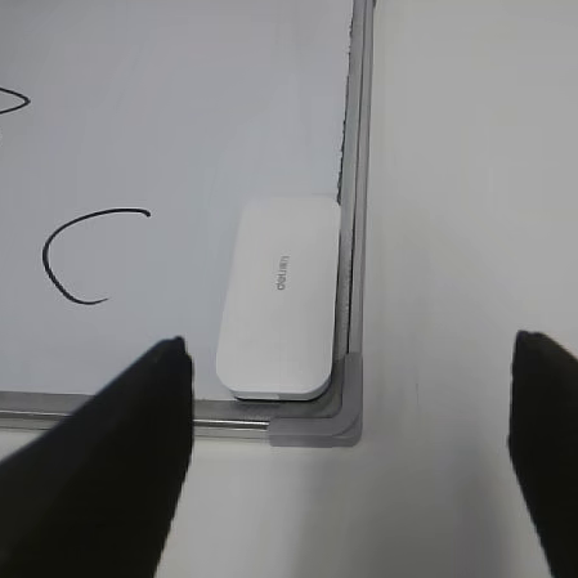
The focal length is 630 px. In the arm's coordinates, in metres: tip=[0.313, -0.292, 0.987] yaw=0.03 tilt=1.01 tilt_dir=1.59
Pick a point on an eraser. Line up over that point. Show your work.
Eraser: pixel (278, 299)
Going straight down, the gripper lands at: (334, 548)
Gap right in the picture ~ -0.033 m
Gap up in the picture ~ 0.135 m
Picture right, in the arm's axes = (cos(yaw), sin(yaw)) = (cos(0.03), sin(0.03)) = (1.000, 0.030)
Picture up, in the arm's axes = (-sin(yaw), cos(yaw)) = (-0.030, 1.000)
Move = gap right * picture right + gap up * picture up = -0.033 * (1.000, 0.030) + 0.135 * (-0.030, 1.000) = (-0.037, 0.134) m
Goal = tip + move = (0.313, -0.292) + (-0.037, 0.134) = (0.276, -0.158) m
Length of the move = sqrt((-0.037)**2 + 0.134**2) = 0.139 m
Lined up before the move (within 0.02 m)? 0.139 >= 0.02, so no
